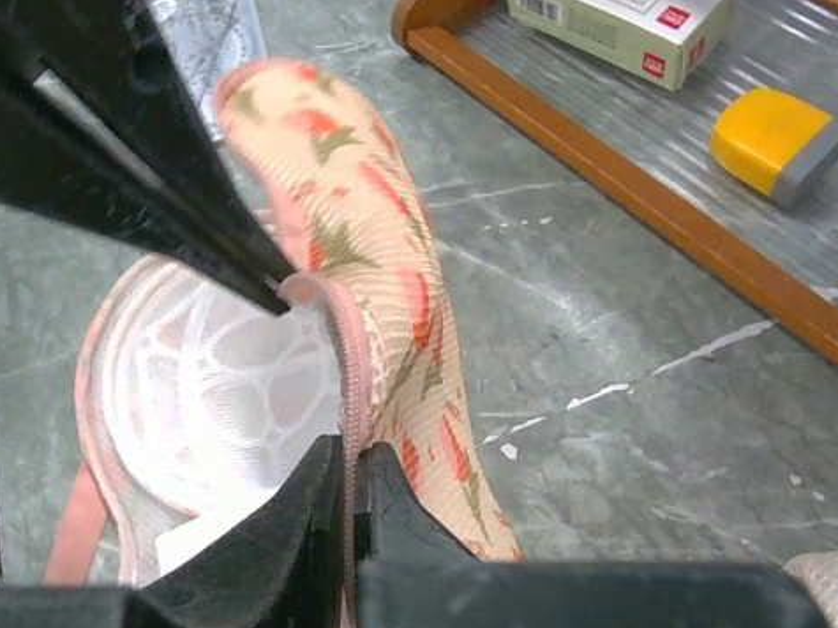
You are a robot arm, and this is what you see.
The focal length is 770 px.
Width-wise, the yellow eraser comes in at 2.2 inches.
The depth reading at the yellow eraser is 14.0 inches.
